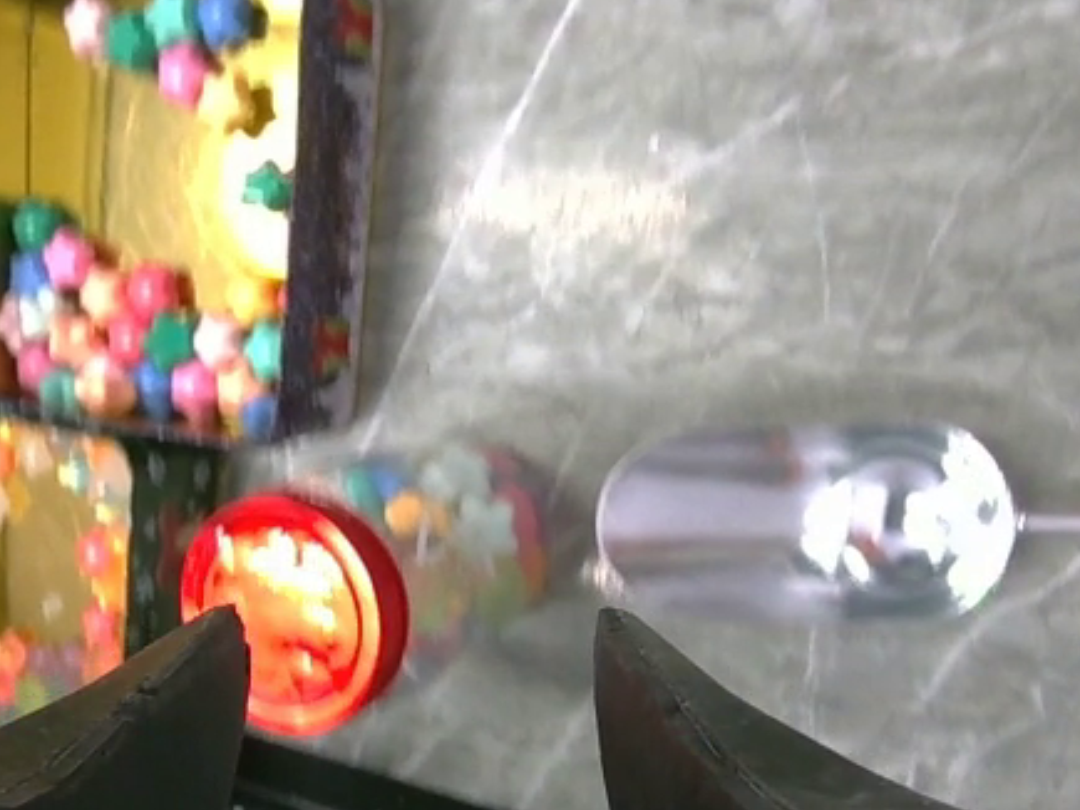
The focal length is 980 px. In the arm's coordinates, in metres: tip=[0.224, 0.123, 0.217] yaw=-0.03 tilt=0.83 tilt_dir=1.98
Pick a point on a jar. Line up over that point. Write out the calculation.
Jar: at (368, 567)
Going straight down, the gripper lands at: (648, 511)
Gap right in the image ≈ -0.056 m
Gap up in the image ≈ -0.010 m
Image right, in the arm's axes = (cos(yaw), sin(yaw)) = (cos(-0.03), sin(-0.03)) = (1.000, -0.030)
Image up, in the arm's axes = (-sin(yaw), cos(yaw)) = (0.030, 1.000)
Move = gap right × image right + gap up × image up = -0.056 × (1.000, -0.030) + (-0.010) × (0.030, 1.000) = (-0.056, -0.008) m
Target = tip + move = (0.224, 0.123) + (-0.056, -0.008) = (0.168, 0.115) m
Length of the move = √((-0.056)² + (-0.008)²) = 0.057 m
Lined up before the move (within 0.02 m)? 0.057 ≥ 0.02, so no
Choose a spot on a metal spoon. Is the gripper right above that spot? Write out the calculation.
Metal spoon: at (805, 523)
Going straight down, the gripper lands at: (648, 511)
Gap right in the image ≈ 0.040 m
Gap up in the image ≈ -0.003 m
Image right, in the arm's axes = (cos(yaw), sin(yaw)) = (cos(-0.03), sin(-0.03)) = (1.000, -0.030)
Image up, in the arm's axes = (-sin(yaw), cos(yaw)) = (0.030, 1.000)
Move = gap right × image right + gap up × image up = 0.040 × (1.000, -0.030) + (-0.003) × (0.030, 1.000) = (0.040, -0.004) m
Target = tip + move = (0.224, 0.123) + (0.040, -0.004) = (0.264, 0.119) m
Length of the move = √(0.040² + (-0.004)²) = 0.040 m
Lined up (within 0.02 m)? 0.040 ≥ 0.02, so no
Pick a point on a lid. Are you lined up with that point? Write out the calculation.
Lid: at (309, 572)
Going straight down, the gripper lands at: (648, 511)
Gap right in the image ≈ -0.072 m
Gap up in the image ≈ -0.012 m
Image right, in the arm's axes = (cos(yaw), sin(yaw)) = (cos(-0.03), sin(-0.03)) = (1.000, -0.030)
Image up, in the arm's axes = (-sin(yaw), cos(yaw)) = (0.030, 1.000)
Move = gap right × image right + gap up × image up = -0.072 × (1.000, -0.030) + (-0.012) × (0.030, 1.000) = (-0.072, -0.010) m
Target = tip + move = (0.224, 0.123) + (-0.072, -0.010) = (0.152, 0.113) m
Length of the move = √((-0.072)² + (-0.010)²) = 0.073 m
Lined up (within 0.02 m)? 0.073 ≥ 0.02, so no
